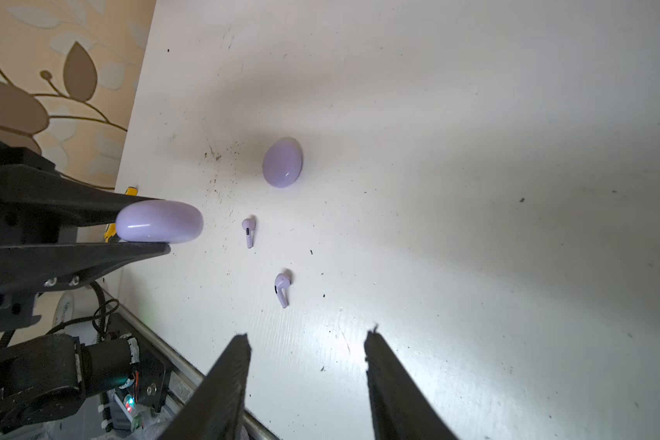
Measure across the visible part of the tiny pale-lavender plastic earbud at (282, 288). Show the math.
Real size ≈ 3.3 cm
Edges: (282, 273), (282, 307)
Apparent size = 307 - 273 = 34 px
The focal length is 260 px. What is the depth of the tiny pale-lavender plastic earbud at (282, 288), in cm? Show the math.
Depth = focal length * real size / apparent size = 260 * 3.3 / 34 = 25.2 cm
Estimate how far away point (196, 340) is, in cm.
34.8
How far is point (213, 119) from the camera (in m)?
0.402
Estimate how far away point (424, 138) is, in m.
0.223
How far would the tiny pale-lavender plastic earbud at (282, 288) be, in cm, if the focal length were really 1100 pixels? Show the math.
Depth = focal length * real size / apparent size = 1100 * 3.3 / 34 = 106.8 cm
